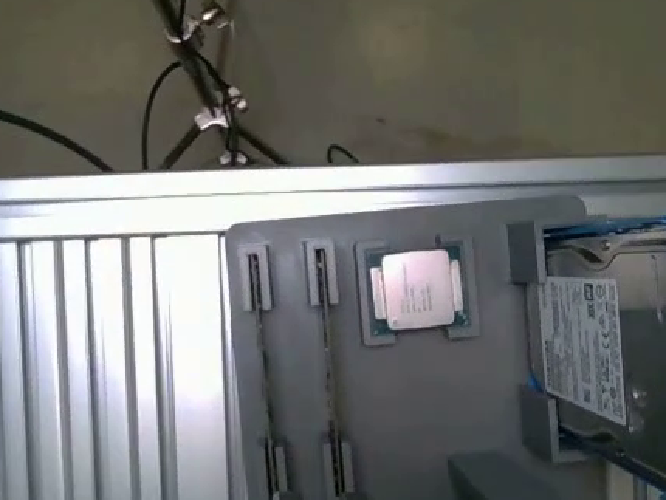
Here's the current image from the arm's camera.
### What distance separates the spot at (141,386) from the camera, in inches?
Maybe 13.7 inches.

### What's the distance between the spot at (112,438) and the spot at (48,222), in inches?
Around 5.3 inches.

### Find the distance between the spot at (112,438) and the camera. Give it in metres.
Around 0.344 metres.

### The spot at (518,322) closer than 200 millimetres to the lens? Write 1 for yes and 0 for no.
0

